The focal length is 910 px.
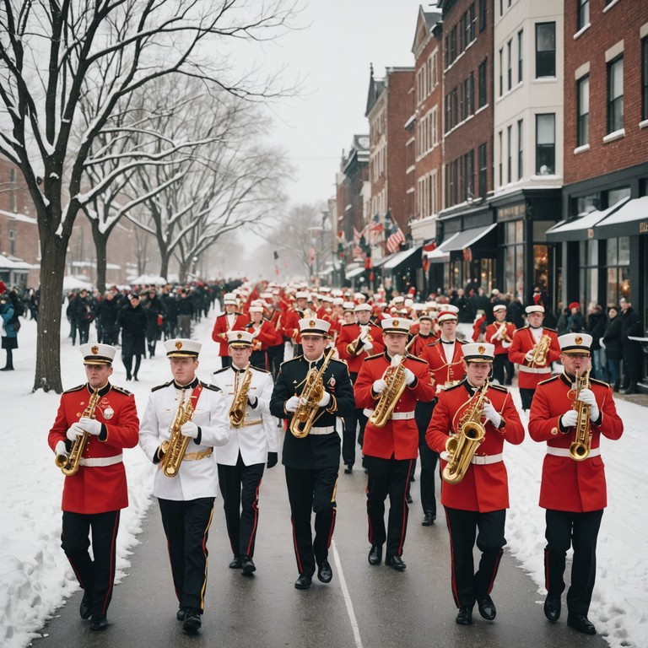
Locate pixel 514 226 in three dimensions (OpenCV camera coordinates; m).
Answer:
(6.71, -3.44, 31.94)

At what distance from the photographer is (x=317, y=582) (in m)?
7.79

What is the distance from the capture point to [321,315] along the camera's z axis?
62.3 feet

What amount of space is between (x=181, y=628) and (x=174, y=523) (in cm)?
76

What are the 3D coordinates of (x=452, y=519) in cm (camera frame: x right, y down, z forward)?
(99, 151, 699)

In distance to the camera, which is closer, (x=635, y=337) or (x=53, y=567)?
(x=53, y=567)

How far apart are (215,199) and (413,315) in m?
43.4

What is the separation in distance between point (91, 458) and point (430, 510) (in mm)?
4275

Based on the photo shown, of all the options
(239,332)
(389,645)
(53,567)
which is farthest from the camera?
(239,332)

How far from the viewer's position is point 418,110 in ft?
167

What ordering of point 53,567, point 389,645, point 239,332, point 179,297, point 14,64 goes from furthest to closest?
point 179,297, point 14,64, point 239,332, point 53,567, point 389,645

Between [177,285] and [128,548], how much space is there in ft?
164

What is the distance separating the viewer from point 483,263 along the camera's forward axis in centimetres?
3653

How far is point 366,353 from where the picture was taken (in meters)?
13.2

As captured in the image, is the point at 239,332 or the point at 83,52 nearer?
the point at 239,332

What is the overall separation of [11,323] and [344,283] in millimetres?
50302

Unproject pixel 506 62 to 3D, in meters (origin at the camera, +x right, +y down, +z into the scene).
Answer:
(6.47, -9.28, 32.09)

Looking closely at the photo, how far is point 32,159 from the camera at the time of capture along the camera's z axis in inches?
1056

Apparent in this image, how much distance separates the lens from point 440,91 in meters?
44.0

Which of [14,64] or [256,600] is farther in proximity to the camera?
[14,64]

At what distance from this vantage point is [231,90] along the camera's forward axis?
18.4 meters

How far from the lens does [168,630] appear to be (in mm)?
6660

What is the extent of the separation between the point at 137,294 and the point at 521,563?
1614cm
